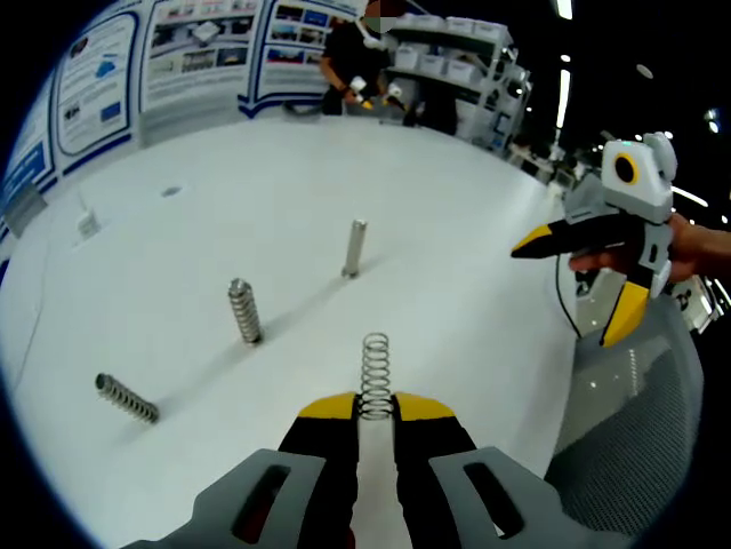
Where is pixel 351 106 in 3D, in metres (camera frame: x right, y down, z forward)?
(-0.101, -0.970, 1.110)

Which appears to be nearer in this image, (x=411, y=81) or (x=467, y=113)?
(x=467, y=113)

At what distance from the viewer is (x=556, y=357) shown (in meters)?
0.20

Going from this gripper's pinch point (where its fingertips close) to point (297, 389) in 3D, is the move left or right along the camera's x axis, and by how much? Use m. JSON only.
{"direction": "left", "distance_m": 0.052}

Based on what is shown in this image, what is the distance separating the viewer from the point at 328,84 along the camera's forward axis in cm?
188.2

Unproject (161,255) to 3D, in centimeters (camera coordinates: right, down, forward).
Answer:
(-23.2, -2.7, 19.7)

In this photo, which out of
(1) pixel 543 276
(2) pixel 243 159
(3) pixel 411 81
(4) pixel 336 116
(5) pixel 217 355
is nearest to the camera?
(5) pixel 217 355

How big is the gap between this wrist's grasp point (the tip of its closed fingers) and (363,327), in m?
0.08

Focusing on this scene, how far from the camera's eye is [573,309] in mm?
276

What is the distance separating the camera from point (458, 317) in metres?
0.22

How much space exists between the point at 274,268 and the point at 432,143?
96.4cm

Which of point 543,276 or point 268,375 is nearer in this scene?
point 268,375

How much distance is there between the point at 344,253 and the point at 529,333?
0.738 ft

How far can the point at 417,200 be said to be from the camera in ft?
1.29

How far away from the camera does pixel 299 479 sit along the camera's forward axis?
0.148 feet

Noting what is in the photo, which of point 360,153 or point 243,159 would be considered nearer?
point 243,159

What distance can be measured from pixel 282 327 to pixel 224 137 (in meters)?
0.71

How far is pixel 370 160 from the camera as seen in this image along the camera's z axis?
0.51 metres

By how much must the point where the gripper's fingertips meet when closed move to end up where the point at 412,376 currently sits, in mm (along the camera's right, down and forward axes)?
(29, 14, 55)

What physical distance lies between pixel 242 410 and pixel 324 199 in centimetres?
28.9

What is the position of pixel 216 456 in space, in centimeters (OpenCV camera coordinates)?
(-9.5, 11.0, 9.8)

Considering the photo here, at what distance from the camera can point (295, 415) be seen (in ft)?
0.44

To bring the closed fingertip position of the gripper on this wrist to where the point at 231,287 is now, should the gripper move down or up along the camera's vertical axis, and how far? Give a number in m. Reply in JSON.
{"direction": "up", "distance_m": 0.054}

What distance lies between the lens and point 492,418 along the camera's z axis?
0.497ft

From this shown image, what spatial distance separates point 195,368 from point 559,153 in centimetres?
642.0

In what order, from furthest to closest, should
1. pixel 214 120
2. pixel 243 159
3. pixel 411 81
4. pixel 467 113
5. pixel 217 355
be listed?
pixel 411 81
pixel 467 113
pixel 214 120
pixel 243 159
pixel 217 355

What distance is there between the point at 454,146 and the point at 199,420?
4.188 feet
